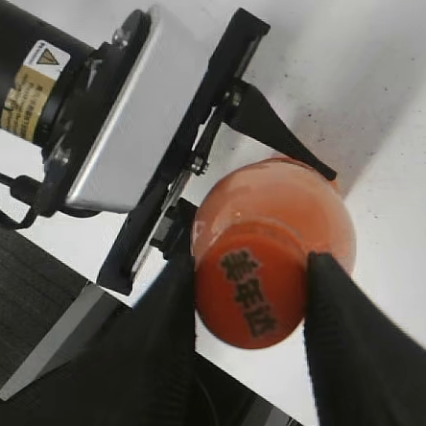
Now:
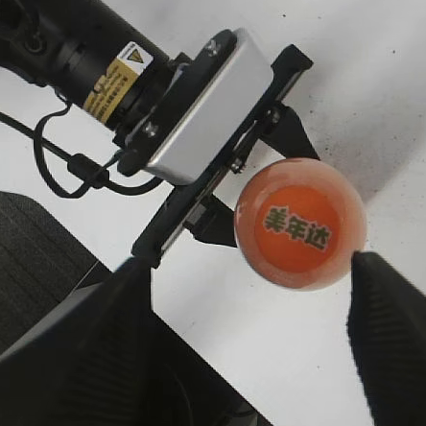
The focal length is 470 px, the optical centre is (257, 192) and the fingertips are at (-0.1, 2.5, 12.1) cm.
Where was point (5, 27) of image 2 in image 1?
out of view
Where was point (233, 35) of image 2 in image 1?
[146, 15]
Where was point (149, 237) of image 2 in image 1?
[114, 262]
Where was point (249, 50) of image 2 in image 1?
[170, 30]
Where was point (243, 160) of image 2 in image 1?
[204, 158]
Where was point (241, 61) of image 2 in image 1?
[161, 48]
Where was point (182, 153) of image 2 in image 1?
[110, 177]
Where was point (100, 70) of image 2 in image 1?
[6, 83]
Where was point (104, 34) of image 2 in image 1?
[2, 37]
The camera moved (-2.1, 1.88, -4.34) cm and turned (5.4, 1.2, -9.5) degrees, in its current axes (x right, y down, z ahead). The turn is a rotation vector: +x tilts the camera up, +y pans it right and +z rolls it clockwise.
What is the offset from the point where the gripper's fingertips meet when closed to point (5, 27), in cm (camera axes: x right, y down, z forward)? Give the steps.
Match in image 1: out of view, so can't triangulate
Estimated depth ≈ 23.4 cm
Right of the camera ≈ -12.4 cm
Down from the camera ≈ -8.1 cm
From the fingertips = (right, down, depth) - fingertips = (-12.4, -8.1, 23.4) - (-0.1, 2.5, 12.1) = (-12.3, -10.6, 11.3) cm
Between the fingers? no
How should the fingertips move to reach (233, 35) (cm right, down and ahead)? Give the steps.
Match in image 1: (146, 15)
Lens distortion: small
Without the rotation = (146, 15) rotated by (-5.4, -1.2, 9.5) degrees = (166, 47)
Parallax in x = 166 - 233 = -67 px
Pixels from centre = 166 - 257 = -91 px
Depth = (focal length · move right - pixels from centre · move ahead) / parallax = (470 · (-2.1) - (-91) · (-4.34)) / (-67) = (-987 - 394.94) / (-67) = -1381.94 / (-67) = 20.6 cm
Right of the camera = (x - centre x) · depth / focal length = (233 - 257) · 20.6 / 470 = -1.1 cm
Down from the camera = (y - centre y) · depth / focal length = (35 - 192) · 20.6 / 470 = -6.9 cm
From the fingertips = (right, down, depth) - fingertips = (-1.1, -6.9, 20.6) - (-0.1, 2.5, 12.1) = (-1.0, -9.4, 8.5) cm
Between the fingers? no
